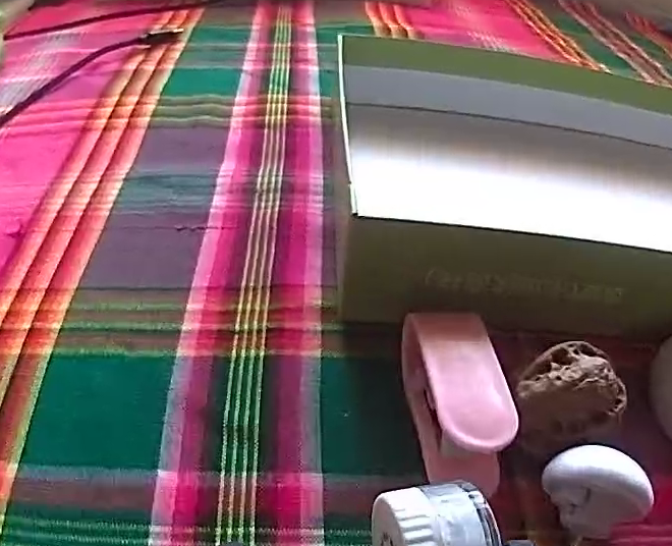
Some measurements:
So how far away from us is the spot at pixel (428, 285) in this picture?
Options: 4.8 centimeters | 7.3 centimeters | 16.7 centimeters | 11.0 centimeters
16.7 centimeters
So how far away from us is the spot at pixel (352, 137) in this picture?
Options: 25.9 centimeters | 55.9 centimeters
25.9 centimeters
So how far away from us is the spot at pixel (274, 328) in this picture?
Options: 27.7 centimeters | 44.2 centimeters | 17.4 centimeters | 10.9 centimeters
17.4 centimeters
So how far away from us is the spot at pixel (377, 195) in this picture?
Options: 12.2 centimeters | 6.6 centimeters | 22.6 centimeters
22.6 centimeters
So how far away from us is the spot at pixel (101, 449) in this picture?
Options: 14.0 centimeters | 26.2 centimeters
14.0 centimeters
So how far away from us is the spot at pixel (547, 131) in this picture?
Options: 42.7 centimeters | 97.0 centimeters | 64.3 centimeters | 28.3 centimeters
28.3 centimeters
